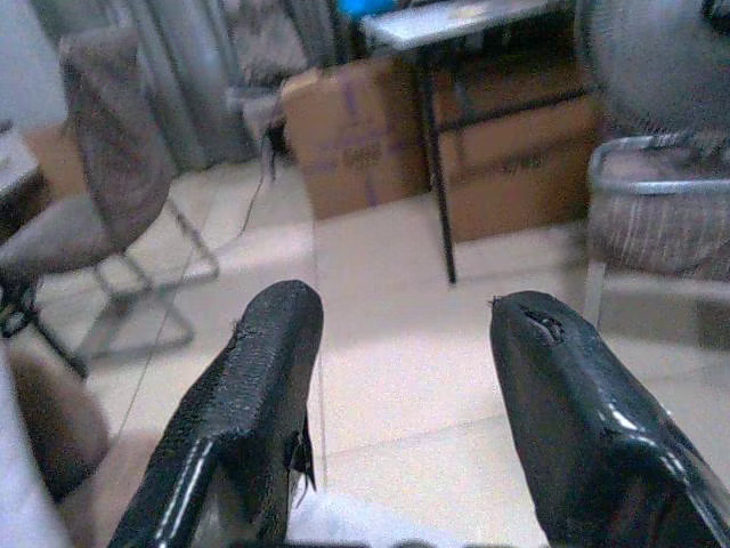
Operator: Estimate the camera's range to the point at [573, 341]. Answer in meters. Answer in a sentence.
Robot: The distance from the camera to the point at [573, 341] is 0.072 m.
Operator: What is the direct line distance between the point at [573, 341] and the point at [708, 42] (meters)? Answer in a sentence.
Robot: Between the point at [573, 341] and the point at [708, 42], the distance is 0.872 m.
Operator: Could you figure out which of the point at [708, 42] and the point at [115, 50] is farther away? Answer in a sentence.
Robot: In terms of distance to the camera, between the point at [708, 42] and the point at [115, 50] the larger belongs to the point at [115, 50].
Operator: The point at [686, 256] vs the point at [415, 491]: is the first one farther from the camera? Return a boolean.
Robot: false
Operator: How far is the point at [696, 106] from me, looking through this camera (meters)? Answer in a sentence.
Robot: Looking through the camera, the point at [696, 106] is about 0.780 m away.
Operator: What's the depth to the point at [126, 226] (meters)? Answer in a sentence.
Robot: In this image, the depth of the point at [126, 226] is roughly 1.257 m.
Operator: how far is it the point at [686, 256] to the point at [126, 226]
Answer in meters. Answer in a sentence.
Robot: From the point at [686, 256] to the point at [126, 226] it is 1.285 m.
